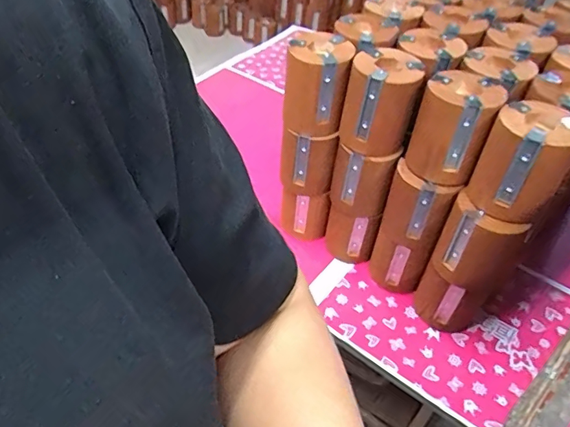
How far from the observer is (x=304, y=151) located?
0.633m

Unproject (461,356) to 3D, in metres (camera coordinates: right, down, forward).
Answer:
(0.228, 0.187, 0.648)

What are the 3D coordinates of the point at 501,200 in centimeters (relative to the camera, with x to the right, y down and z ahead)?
(23.0, -1.3, 53.4)

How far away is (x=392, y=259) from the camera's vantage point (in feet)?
2.225

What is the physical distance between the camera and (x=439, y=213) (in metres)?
0.592

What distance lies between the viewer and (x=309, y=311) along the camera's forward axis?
10.94 inches

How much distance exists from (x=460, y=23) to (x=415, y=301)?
1.229 ft

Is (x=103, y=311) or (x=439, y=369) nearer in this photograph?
(x=103, y=311)

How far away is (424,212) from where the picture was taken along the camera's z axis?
0.588 meters

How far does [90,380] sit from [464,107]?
45.3 cm

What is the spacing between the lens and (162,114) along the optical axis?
0.533 ft

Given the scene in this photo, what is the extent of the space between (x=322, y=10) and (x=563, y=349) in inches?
59.14

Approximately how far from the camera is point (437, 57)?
57.3 cm

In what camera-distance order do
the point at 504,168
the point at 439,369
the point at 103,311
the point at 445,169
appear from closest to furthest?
the point at 103,311 < the point at 504,168 < the point at 445,169 < the point at 439,369

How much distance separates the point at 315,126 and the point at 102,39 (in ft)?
1.517

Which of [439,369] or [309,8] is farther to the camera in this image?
[309,8]

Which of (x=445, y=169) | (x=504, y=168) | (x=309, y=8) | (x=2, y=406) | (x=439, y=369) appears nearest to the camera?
(x=2, y=406)

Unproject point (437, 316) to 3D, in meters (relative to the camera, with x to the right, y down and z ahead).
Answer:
(0.202, 0.137, 0.661)

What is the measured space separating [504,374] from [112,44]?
0.634 m

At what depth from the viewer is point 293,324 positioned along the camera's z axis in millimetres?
266

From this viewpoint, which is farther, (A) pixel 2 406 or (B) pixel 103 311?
(B) pixel 103 311

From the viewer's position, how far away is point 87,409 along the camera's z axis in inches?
5.37

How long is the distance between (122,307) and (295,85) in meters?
0.481
